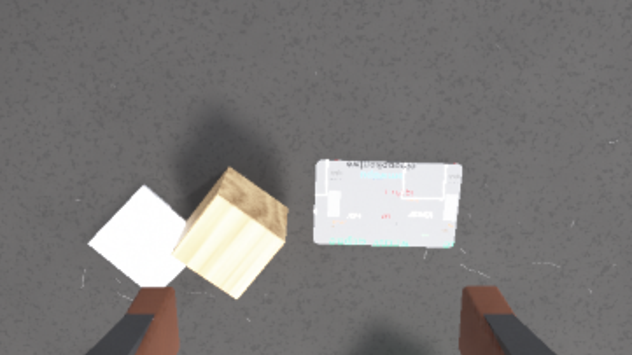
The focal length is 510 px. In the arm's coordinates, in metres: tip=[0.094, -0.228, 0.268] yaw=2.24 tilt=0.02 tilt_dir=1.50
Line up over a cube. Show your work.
Cube: pixel (231, 233)
Where the gripper would land: (310, 138)
Error right in the picture ≈ -0.041 m
Error up in the picture ≈ -0.039 m
Picture right, in the arm's axes = (cos(yaw), sin(yaw)) = (cos(2.24), sin(2.24)) = (-0.620, 0.784)
Picture up, in the arm's axes = (-sin(yaw), cos(yaw)) = (-0.784, -0.620)
Move = error right × picture right + error up × picture up = -0.041 × (-0.620, 0.784) + (-0.039) × (-0.784, -0.620) = (0.056, -0.008) m
New position = tip + move = (0.094, -0.228) + (0.056, -0.008) = (0.150, -0.236) m
Length of the move = √(0.056² + (-0.008)²) = 0.057 m
Lined up before the move (within 0.02 m)? 0.057 ≥ 0.02, so no
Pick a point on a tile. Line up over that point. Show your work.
Tile: pixel (142, 240)
Where the gripper would land: (310, 138)
Error right in the picture ≈ -0.103 m
Error up in the picture ≈ -0.064 m
Picture right, in the arm's axes = (cos(yaw), sin(yaw)) = (cos(2.24), sin(2.24)) = (-0.620, 0.784)
Picture up, in the arm's axes = (-sin(yaw), cos(yaw)) = (-0.784, -0.620)
Move = error right × picture right + error up × picture up = -0.103 × (-0.620, 0.784) + (-0.064) × (-0.784, -0.620) = (0.114, -0.041) m
New position = tip + move = (0.094, -0.228) + (0.114, -0.041) = (0.208, -0.269) m
Length of the move = √(0.114² + (-0.041)²) = 0.121 m
Lined up before the move (within 0.02 m)? 0.121 ≥ 0.02, so no
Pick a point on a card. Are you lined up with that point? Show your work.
Card: pixel (386, 203)
Where the gripper would land: (310, 138)
Error right in the picture ≈ 0.045 m
Error up in the picture ≈ -0.041 m
Picture right, in the arm's axes = (cos(yaw), sin(yaw)) = (cos(2.24), sin(2.24)) = (-0.620, 0.784)
Picture up, in the arm's axes = (-sin(yaw), cos(yaw)) = (-0.784, -0.620)
Move = error right × picture right + error up × picture up = 0.045 × (-0.620, 0.784) + (-0.041) × (-0.784, -0.620) = (0.004, 0.061) m
New position = tip + move = (0.094, -0.228) + (0.004, 0.061) = (0.098, -0.167) m
Length of the move = √(0.004² + 0.061²) = 0.061 m
Lined up (within 0.02 m)? 0.061 ≥ 0.02, so no
